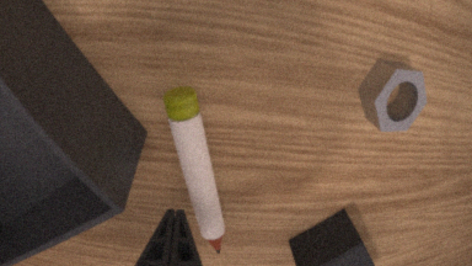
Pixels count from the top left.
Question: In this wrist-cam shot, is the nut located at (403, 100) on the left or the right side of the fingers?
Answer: Right.

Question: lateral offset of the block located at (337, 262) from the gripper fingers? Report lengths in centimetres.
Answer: Right: 7 centimetres.

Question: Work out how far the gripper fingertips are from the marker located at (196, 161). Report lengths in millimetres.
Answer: About 27 millimetres.

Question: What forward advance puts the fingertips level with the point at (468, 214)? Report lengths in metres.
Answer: About 0.02 metres.

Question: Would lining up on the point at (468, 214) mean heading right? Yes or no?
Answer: Yes.

